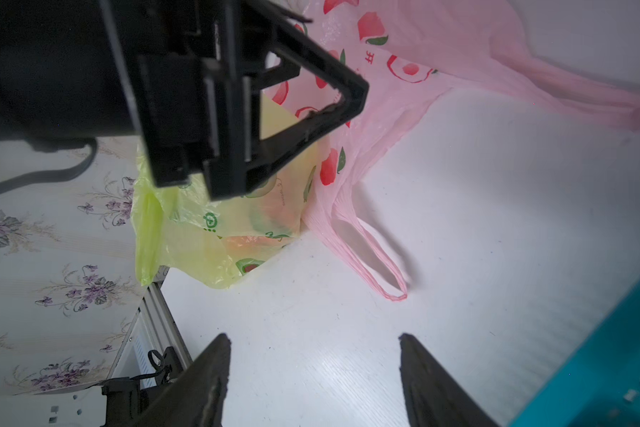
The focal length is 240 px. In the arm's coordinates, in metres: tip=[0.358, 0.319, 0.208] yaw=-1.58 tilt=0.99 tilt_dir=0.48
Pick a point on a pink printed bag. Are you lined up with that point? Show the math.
Pink printed bag: pixel (423, 47)
Going straight down, the gripper lands at: (425, 326)
Gap right in the image ≈ 0.052 m
Gap up in the image ≈ 0.316 m
Image right, in the arm's axes = (cos(yaw), sin(yaw)) = (cos(-1.58), sin(-1.58)) = (-0.009, -1.000)
Image up, in the arm's axes = (-sin(yaw), cos(yaw)) = (1.000, -0.009)
Move = gap right * image right + gap up * image up = 0.052 * (-0.009, -1.000) + 0.316 * (1.000, -0.009) = (0.316, -0.055) m
Goal = tip + move = (0.358, 0.319) + (0.316, -0.055) = (0.674, 0.264) m
Distance to move = sqrt(0.316^2 + (-0.055)^2) = 0.321 m
Lined up (within 0.02 m)? 0.321 >= 0.02, so no
